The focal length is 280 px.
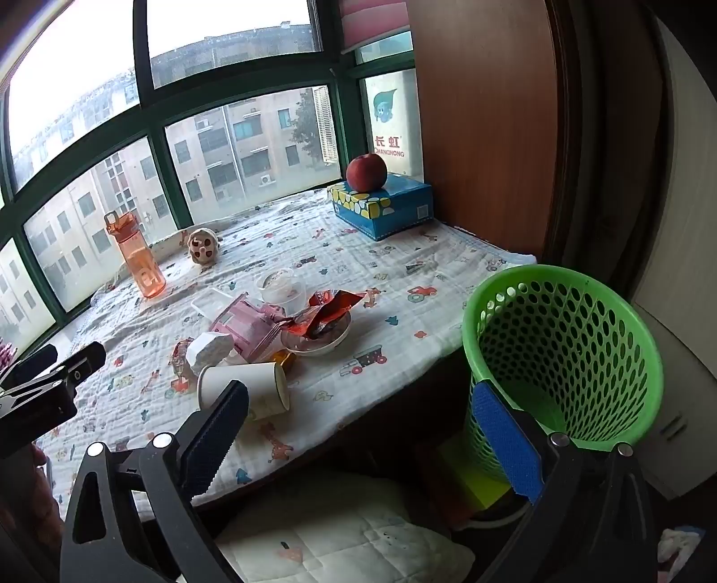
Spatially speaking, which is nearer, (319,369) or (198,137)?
(319,369)

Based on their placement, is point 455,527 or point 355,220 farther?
point 355,220

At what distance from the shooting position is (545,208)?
345 millimetres

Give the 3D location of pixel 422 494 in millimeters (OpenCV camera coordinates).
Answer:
(123, 360, 426)

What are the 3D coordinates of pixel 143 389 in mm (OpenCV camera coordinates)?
(-333, 130, 320)

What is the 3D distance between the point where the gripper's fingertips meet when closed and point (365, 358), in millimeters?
191

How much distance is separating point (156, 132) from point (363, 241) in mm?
693

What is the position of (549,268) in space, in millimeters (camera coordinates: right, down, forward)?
(267, -51, 315)

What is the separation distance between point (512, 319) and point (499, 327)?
0.092 ft

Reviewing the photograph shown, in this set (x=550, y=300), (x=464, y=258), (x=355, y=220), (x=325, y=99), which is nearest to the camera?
(x=550, y=300)

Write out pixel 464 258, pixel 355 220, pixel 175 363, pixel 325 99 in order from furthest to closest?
pixel 325 99
pixel 355 220
pixel 464 258
pixel 175 363

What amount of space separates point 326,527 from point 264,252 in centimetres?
54.7

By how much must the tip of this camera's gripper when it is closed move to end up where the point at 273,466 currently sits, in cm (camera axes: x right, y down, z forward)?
(-8.3, 12.0, 9.9)

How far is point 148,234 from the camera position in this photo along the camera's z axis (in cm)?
67.3

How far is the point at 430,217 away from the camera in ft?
1.888

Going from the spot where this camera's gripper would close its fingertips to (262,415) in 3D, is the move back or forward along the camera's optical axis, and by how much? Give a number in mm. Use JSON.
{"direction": "forward", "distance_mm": 117}

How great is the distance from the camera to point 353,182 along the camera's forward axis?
54.0 cm

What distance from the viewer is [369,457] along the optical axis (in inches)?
14.99

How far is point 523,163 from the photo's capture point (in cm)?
33.9

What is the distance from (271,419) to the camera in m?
0.268

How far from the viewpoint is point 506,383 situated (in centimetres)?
43.3

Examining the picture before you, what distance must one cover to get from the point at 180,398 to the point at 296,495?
0.204m

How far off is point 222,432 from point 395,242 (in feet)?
1.628

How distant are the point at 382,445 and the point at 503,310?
0.870 ft

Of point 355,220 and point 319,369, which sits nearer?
point 319,369

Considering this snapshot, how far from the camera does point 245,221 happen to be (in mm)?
788

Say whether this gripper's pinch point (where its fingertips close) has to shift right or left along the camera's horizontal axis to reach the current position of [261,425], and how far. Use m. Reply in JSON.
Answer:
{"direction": "left", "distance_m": 0.104}
